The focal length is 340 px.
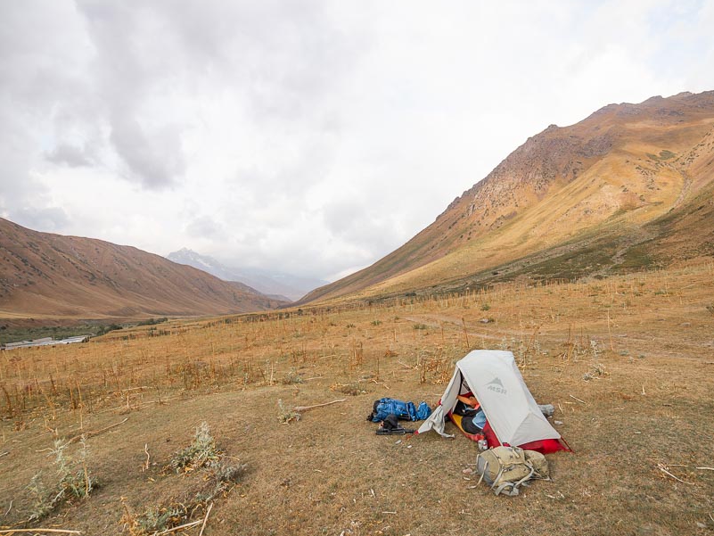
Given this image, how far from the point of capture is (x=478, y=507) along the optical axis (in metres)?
5.24

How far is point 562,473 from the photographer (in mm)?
5869

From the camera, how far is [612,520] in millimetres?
4697

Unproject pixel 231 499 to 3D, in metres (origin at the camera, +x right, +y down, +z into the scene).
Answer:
(-2.16, 3.99, 5.78)

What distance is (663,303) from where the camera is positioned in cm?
2012

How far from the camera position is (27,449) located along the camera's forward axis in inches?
321

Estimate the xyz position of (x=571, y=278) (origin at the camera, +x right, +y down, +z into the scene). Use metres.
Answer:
(29.21, 1.54, 46.11)

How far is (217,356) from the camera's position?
19695 millimetres

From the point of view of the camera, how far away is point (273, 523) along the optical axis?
5.16 m

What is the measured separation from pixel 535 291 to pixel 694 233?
25.1 m

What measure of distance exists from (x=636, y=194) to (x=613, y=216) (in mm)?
10957

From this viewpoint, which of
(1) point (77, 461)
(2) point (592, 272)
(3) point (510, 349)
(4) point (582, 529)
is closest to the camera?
(4) point (582, 529)

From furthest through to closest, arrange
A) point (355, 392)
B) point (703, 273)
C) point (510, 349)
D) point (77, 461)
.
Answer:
point (703, 273), point (510, 349), point (355, 392), point (77, 461)

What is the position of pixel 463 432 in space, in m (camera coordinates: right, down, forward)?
(2.45, 3.81, 7.82)

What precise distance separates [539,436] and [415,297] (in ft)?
175

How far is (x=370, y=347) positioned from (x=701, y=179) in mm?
87422

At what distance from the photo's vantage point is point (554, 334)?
17.4 m

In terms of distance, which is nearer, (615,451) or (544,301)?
(615,451)

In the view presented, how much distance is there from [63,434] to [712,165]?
10714 cm

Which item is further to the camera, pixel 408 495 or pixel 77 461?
pixel 77 461

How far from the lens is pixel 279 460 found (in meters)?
6.89

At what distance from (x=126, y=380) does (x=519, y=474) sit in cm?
1565

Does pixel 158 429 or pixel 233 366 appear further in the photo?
pixel 233 366
